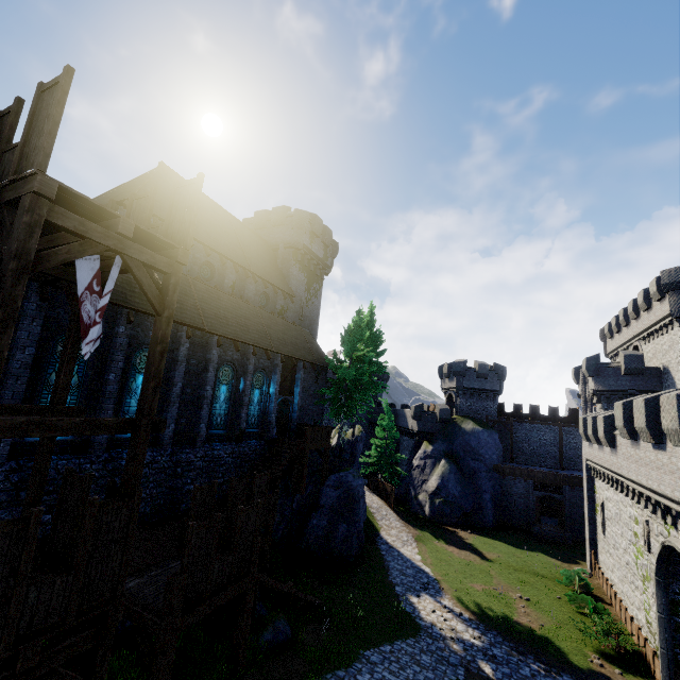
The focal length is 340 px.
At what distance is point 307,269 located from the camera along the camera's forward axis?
3369 centimetres

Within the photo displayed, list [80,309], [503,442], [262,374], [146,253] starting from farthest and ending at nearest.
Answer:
[503,442], [262,374], [80,309], [146,253]

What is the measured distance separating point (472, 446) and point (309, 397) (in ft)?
69.4

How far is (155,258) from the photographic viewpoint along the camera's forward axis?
26.6 feet

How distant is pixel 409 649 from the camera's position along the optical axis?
15.3m

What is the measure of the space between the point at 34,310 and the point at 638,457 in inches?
1014

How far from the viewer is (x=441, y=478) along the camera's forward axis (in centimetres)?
3625

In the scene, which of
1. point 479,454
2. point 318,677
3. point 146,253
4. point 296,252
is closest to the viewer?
point 146,253

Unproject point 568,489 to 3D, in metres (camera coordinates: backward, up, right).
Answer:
(-33.34, -14.64, 22.45)

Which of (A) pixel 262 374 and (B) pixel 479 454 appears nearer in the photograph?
(A) pixel 262 374

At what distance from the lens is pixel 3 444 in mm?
10641

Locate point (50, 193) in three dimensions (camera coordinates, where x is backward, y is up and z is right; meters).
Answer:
(-6.10, 2.62, -5.19)

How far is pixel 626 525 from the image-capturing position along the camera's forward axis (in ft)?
63.8

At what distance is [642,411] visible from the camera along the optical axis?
14.3m

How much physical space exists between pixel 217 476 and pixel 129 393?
654 cm

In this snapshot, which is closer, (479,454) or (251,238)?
(251,238)

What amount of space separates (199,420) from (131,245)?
12175 millimetres

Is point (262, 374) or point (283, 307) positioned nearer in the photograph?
point (262, 374)

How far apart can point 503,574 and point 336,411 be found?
54.2 feet

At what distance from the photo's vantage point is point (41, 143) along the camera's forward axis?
6.07 metres

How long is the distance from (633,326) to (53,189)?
150 ft

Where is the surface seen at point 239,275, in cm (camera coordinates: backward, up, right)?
(-2502, 473, -739)

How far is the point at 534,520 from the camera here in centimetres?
3406
